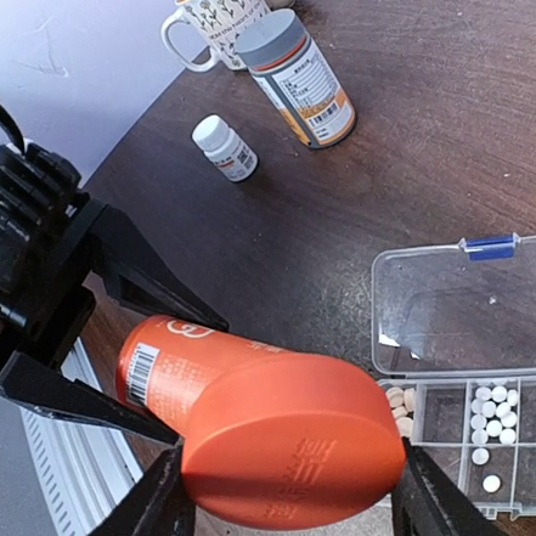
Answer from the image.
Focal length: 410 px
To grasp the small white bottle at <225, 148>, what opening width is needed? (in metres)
Roughly 0.031 m.
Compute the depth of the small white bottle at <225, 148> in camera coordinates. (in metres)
That's 0.338 m.
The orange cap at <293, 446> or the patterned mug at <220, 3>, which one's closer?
The orange cap sits closer.
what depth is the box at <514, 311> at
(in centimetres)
Depth: 19.4 cm.
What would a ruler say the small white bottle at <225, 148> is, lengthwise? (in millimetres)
Around 65 mm long.
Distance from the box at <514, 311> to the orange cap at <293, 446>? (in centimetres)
Approximately 16.9 cm.
